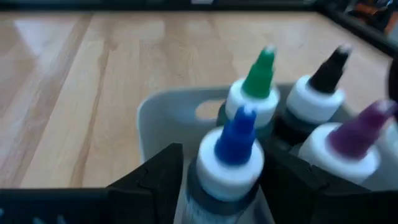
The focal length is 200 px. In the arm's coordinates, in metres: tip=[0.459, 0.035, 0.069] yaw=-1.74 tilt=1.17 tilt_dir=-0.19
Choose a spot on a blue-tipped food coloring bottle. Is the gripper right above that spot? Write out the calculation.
Blue-tipped food coloring bottle: at (231, 158)
Where the gripper would land: (209, 205)
Gap right in the image: about 0.000 m
Gap up in the image: about -0.023 m (measured parallel to the ground, though from here the point appears above the landing spot)
Image right, in the arm's axes = (cos(yaw), sin(yaw)) = (cos(-1.74), sin(-1.74)) = (-0.168, -0.986)
Image up, in the arm's axes = (-sin(yaw), cos(yaw)) = (0.986, -0.168)
Move = gap right * image right + gap up * image up = 0.000 * (-0.168, -0.986) + (-0.023) * (0.986, -0.168) = (-0.023, 0.004) m
Target = tip + move = (0.459, 0.035) + (-0.023, 0.004) = (0.436, 0.039) m
Length of the move = sqrt((-0.023)^2 + 0.004^2) = 0.023 m
Lined up (within 0.02 m)? 0.023 >= 0.02, so no
